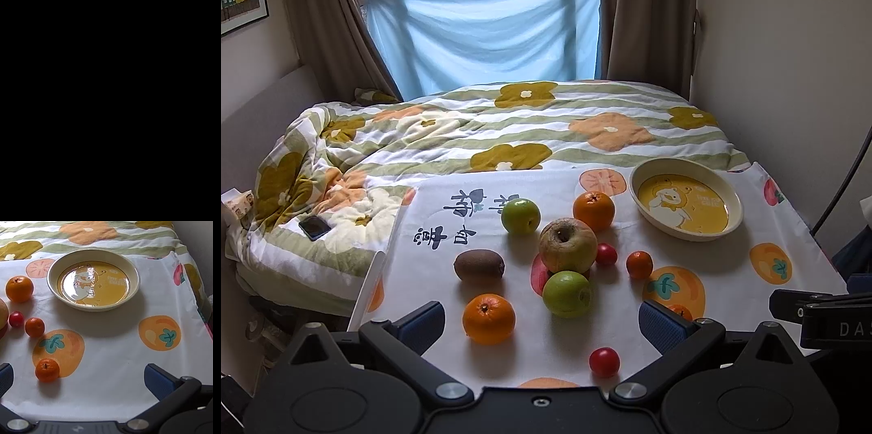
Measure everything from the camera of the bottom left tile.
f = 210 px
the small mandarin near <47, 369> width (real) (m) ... 0.039
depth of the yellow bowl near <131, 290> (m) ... 0.417
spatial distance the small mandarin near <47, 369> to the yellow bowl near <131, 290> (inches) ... 9.4
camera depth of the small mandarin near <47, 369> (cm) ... 30.7
